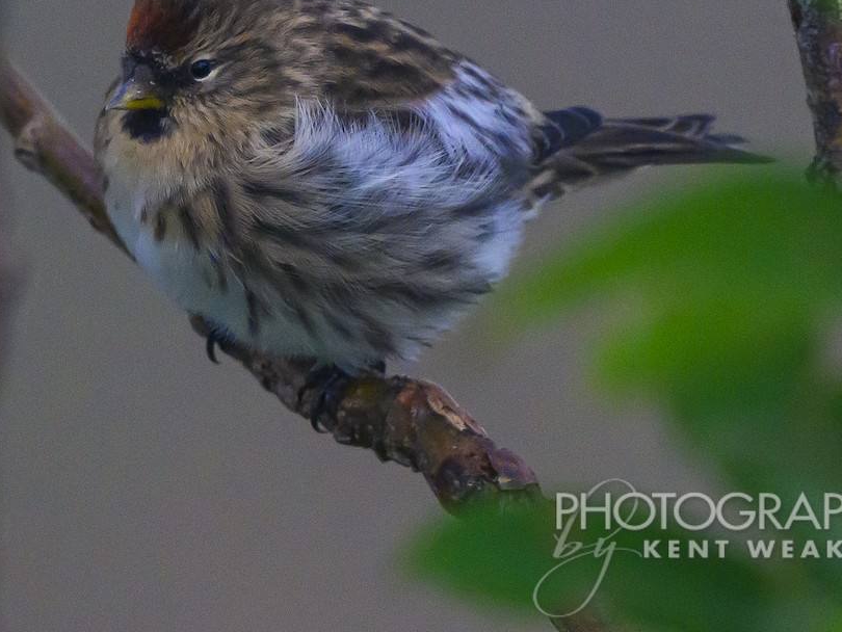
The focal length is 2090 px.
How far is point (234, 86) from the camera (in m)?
0.351
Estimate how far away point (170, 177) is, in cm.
33.8
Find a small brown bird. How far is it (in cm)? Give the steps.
Pixel: (335, 167)
Endpoints: (96, 132), (759, 157)
Size in the image = sqrt((759 - 96)^2 + (157 - 132)^2) = 663 px
True size ≈ 11.0 cm
Depth = focal length * true size / size in the image = 2090 * 11.0 / 663 = 34.7 cm
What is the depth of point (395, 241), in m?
0.340
